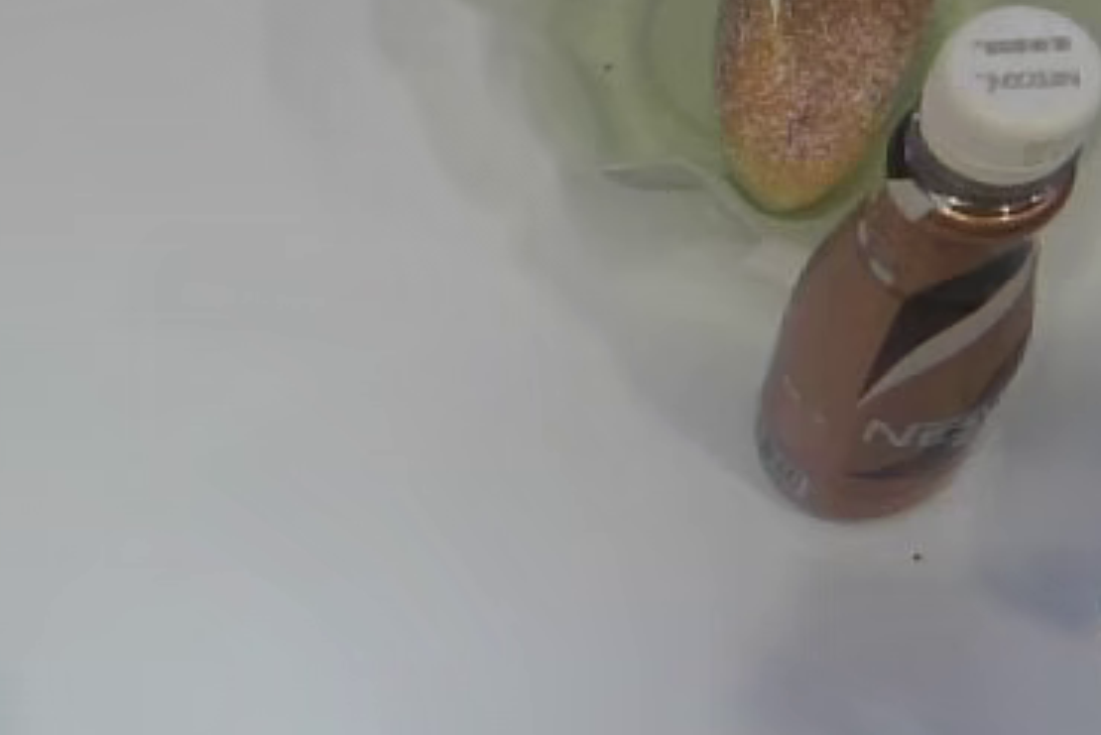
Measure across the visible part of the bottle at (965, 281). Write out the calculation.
True span ≈ 5.0 cm
Opposite edges: (851, 214), (1031, 320)
Span in pixels = √((1031 - 851)² + (320 - 214)²) = 209 px
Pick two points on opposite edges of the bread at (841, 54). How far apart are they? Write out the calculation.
True span ≈ 5.5 cm
Opposite edges: (717, 40), (912, 62)
Span in pixels = √((912 - 717)² + (62 - 40)²) = 196 px
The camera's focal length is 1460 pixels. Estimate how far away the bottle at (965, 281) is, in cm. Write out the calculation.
Depth = focal length · true span / span in pixels = 1460 · 5.0 / 209 = 34.9 cm
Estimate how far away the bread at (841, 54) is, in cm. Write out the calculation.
Depth = focal length · true span / span in pixels = 1460 · 5.5 / 196 = 41.0 cm
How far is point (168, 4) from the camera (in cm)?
51.9
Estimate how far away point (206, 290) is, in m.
0.473
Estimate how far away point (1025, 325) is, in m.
0.344
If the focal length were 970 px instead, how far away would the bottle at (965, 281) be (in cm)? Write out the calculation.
Depth = focal length · true span / span in pixels = 970 · 5.0 / 209 = 23.2 cm
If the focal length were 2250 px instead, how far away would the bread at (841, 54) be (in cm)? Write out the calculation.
Depth = focal length · true span / span in pixels = 2250 · 5.5 / 196 = 63.1 cm
